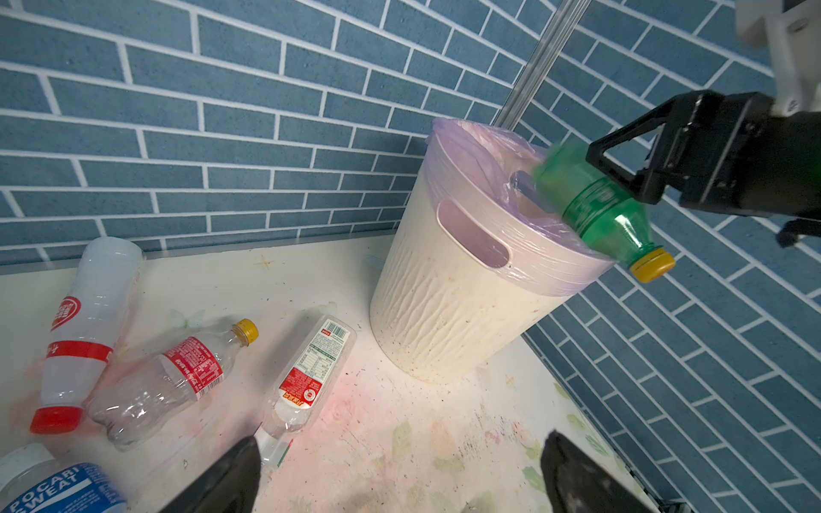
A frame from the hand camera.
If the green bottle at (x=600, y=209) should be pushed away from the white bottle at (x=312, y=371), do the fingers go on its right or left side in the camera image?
Left
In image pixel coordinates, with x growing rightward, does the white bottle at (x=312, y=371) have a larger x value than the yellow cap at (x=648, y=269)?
No
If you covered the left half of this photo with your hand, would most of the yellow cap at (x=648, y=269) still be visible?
Yes
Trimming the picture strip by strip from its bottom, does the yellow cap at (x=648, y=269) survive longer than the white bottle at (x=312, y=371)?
Yes
